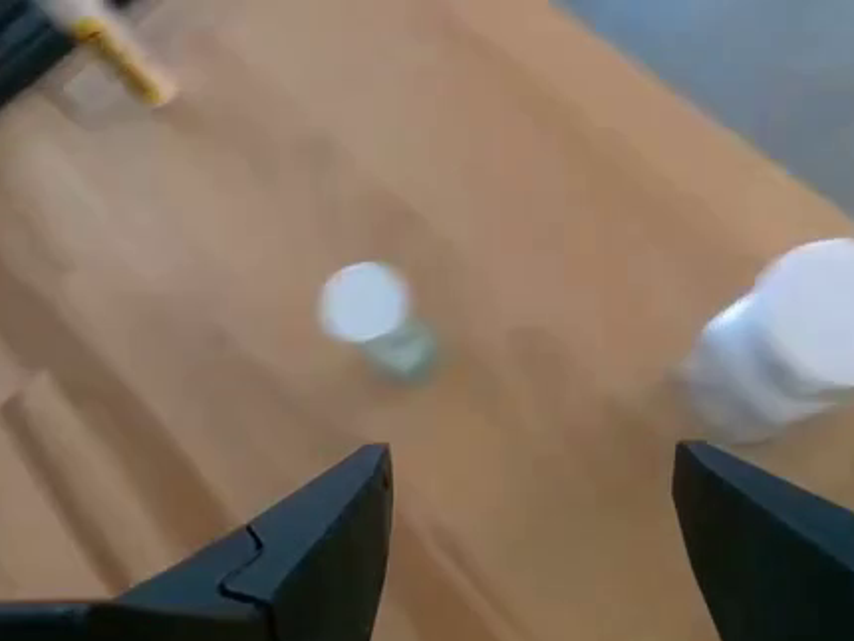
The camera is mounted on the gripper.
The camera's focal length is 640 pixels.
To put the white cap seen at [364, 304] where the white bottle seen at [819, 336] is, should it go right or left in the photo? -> right
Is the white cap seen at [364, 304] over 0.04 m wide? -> nope
